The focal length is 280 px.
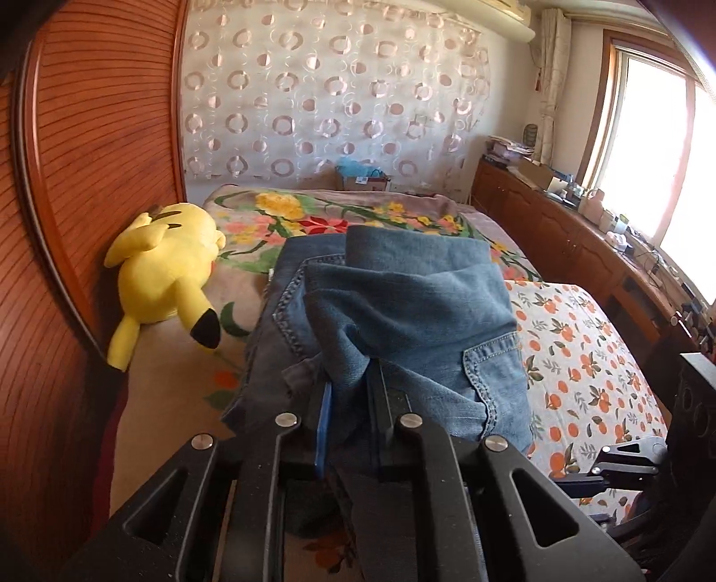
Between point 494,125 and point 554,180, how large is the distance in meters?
0.738

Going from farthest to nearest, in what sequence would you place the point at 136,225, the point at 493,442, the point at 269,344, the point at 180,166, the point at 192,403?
the point at 180,166, the point at 136,225, the point at 192,403, the point at 269,344, the point at 493,442

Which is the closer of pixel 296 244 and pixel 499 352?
pixel 499 352

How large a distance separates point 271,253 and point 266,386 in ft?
2.046

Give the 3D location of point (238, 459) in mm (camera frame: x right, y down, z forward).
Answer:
(-31, 43, 61)

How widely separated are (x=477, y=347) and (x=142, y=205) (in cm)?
84.8

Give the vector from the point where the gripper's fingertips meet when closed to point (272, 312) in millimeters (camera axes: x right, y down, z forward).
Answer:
(-71, -24, 109)

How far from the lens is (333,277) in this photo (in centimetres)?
13.4

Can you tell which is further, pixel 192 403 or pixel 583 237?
pixel 583 237

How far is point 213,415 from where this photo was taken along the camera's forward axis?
0.391 m

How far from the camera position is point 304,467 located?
6.2cm

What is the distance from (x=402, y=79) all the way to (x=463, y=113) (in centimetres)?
51.8

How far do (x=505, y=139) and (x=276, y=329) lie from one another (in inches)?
86.53

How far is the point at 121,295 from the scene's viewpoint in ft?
1.349

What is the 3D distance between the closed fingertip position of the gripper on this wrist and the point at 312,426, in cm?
5.8

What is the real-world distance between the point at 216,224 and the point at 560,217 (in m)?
1.752

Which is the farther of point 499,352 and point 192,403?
point 192,403

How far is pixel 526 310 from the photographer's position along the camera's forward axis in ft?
1.218

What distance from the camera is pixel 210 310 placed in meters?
0.423

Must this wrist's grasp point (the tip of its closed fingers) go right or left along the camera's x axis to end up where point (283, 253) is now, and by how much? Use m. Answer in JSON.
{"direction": "left", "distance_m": 0.075}

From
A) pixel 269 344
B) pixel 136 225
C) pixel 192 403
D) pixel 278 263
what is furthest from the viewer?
pixel 136 225

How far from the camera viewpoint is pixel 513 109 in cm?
154.2

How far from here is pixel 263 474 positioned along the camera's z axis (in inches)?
2.12

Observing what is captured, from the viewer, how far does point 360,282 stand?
0.434 feet

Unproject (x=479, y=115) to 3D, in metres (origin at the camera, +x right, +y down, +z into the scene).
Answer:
(0.967, -1.396, 1.567)

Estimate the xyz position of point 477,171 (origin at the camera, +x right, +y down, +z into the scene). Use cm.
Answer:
(102.9, -105.2, 190.8)

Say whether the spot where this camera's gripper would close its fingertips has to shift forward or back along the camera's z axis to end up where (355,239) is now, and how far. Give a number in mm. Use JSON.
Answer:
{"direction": "forward", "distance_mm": 34}
